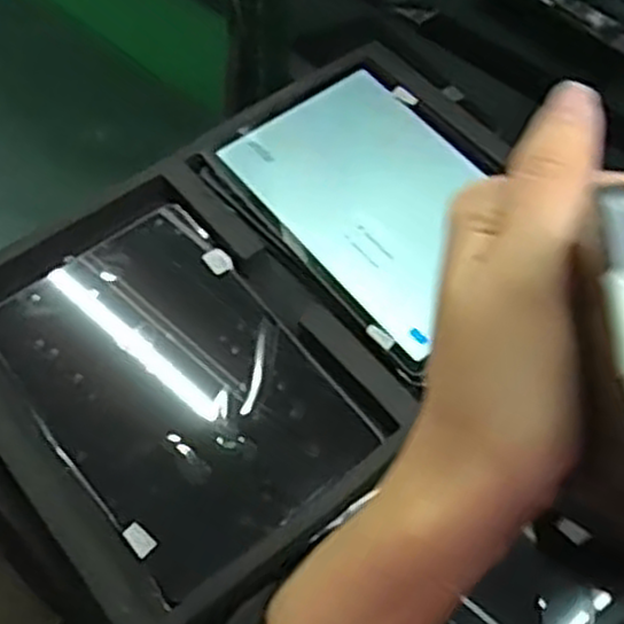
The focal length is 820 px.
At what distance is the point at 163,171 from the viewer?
0.648 m

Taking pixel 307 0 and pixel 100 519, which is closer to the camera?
pixel 100 519

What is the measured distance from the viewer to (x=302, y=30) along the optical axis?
1023mm

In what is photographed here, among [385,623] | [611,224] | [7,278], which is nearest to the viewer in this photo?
[611,224]

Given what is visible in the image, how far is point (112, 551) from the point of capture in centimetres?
49.7

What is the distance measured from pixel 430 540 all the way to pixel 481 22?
1019mm

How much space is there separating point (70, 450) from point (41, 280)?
0.138 m

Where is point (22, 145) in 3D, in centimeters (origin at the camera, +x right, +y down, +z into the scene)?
(-33.5, -19.2, 97.2)

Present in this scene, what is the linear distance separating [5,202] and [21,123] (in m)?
0.127

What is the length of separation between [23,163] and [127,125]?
0.420ft

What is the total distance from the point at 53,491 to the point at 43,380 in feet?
0.268

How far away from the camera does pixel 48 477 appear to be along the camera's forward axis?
52.2 cm

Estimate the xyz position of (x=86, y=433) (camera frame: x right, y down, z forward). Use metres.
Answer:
(-0.148, 0.080, 0.540)

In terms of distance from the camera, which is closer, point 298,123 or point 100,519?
point 100,519

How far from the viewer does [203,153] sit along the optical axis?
2.141ft

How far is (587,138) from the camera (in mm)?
205

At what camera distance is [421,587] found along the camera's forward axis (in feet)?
0.714

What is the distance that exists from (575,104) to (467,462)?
9.5 centimetres

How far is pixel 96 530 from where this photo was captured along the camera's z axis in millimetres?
504

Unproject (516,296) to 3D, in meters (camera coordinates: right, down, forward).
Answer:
(0.048, -0.004, 0.192)

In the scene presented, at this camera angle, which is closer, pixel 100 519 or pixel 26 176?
pixel 100 519

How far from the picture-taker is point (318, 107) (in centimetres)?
67.3

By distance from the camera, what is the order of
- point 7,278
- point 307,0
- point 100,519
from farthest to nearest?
point 307,0 > point 7,278 > point 100,519
